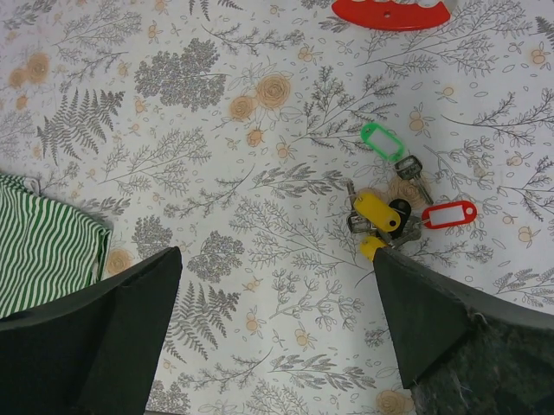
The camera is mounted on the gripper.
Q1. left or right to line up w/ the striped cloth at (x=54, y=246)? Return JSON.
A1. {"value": "left"}

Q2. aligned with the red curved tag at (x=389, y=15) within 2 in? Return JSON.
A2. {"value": false}

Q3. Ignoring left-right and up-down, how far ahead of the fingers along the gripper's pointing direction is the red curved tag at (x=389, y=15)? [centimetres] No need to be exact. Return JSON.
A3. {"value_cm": 29}

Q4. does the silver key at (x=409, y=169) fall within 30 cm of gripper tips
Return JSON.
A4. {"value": true}

